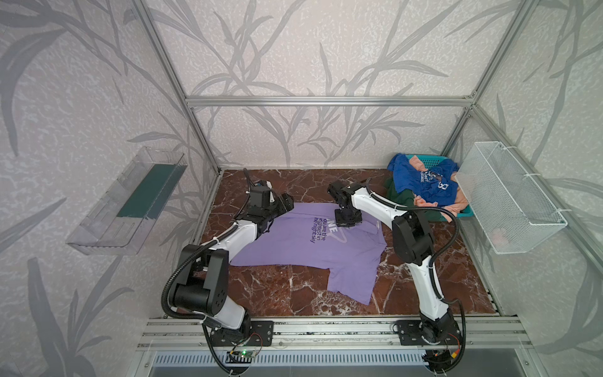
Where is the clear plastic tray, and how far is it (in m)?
(155, 173), 0.783 m
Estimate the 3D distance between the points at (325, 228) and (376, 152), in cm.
50.7
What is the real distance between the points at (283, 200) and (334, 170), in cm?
47.4
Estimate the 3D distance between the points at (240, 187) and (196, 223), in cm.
26.1
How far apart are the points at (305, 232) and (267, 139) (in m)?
0.497
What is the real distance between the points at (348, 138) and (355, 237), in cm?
48.9
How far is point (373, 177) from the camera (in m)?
1.210
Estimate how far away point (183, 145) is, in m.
0.994
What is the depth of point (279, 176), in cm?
121.2
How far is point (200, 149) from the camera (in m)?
1.137
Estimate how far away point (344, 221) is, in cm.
89.5
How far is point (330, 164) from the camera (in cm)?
127.6
